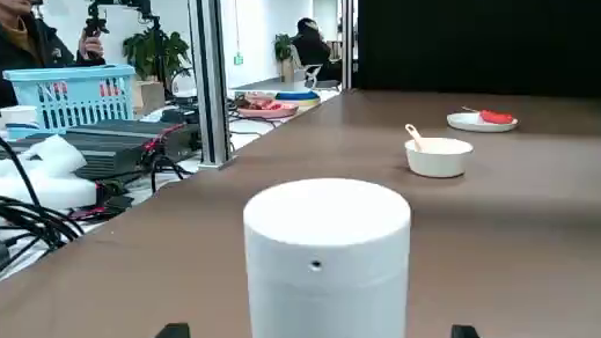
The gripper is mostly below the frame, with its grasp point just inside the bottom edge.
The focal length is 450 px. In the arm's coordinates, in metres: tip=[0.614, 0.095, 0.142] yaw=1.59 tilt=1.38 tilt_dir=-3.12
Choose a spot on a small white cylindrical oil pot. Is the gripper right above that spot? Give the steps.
Small white cylindrical oil pot: pixel (328, 320)
Spot straight below the gripper: (323, 331)
Gap right in the picture ≈ 0.003 m
Gap up in the picture ≈ -0.011 m (as if seen from straight overhead; perspective puts the point's pixel above the landing spot)
Picture right, in the arm's axes = (cos(yaw), sin(yaw)) = (cos(1.59), sin(1.59)) = (-0.019, 1.000)
Picture up, in the arm's axes = (-sin(yaw), cos(yaw)) = (-1.000, -0.019)
Move = gap right × picture right + gap up × picture up = 0.003 × (-0.019, 1.000) + (-0.011) × (-1.000, -0.019) = (0.011, 0.003) m
Goal = tip + move = (0.614, 0.095) + (0.011, 0.003) = (0.625, 0.098) m
Distance to move = √(0.011² + 0.003²) = 0.011 m
Lined up (within 0.02 m)? 0.011 < 0.02, so yes
